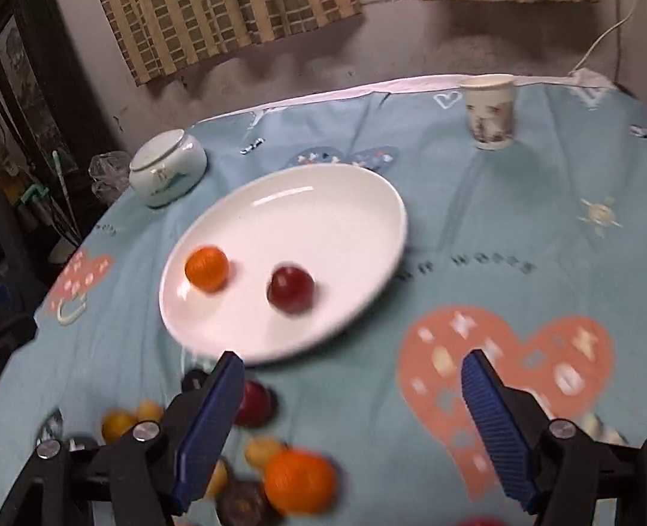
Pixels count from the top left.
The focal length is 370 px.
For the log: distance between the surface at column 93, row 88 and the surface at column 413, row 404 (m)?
1.813

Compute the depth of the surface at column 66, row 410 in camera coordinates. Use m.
0.321

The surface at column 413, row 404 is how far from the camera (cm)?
23.1

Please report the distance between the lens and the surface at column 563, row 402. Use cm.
19.0

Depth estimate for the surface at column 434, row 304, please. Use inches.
11.0

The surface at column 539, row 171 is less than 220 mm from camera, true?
No.

